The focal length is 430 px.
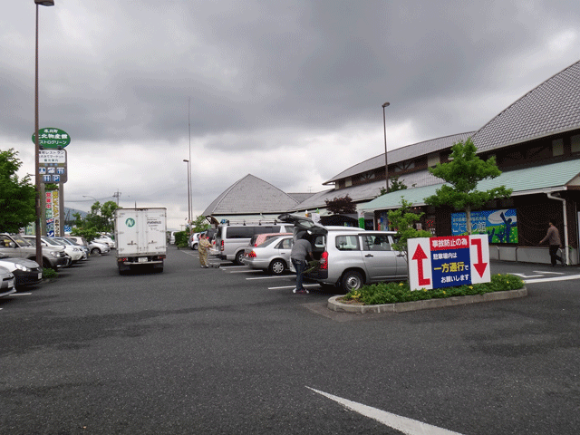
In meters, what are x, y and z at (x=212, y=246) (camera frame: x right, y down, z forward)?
(-4.20, 1.55, 23.45)

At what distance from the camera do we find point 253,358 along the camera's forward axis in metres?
5.68

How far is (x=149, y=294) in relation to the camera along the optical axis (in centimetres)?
1188

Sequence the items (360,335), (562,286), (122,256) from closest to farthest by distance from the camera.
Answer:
(360,335) → (562,286) → (122,256)

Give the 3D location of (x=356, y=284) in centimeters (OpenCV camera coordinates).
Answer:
(170, 170, 1102)

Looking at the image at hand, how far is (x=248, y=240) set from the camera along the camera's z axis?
21875 mm

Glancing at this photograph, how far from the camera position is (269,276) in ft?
52.2

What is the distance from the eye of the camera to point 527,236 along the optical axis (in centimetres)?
1859

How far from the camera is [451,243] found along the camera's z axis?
391 inches

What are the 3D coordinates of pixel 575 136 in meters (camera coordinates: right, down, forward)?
(12.13, -3.44, 18.34)

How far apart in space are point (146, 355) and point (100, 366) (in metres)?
0.62

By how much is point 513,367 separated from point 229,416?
347cm

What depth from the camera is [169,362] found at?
18.4 ft

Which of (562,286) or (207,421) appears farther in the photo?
(562,286)

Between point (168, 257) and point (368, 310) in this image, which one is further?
point (168, 257)

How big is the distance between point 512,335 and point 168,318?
6107 millimetres

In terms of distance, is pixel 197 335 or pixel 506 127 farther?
pixel 506 127

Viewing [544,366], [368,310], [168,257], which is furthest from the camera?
[168,257]

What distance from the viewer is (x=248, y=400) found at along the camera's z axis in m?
4.27

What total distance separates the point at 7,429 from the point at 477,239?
957cm

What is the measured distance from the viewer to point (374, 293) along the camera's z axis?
29.9 feet

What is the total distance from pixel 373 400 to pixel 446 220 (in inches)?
838

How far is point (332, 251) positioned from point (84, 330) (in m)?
5.70
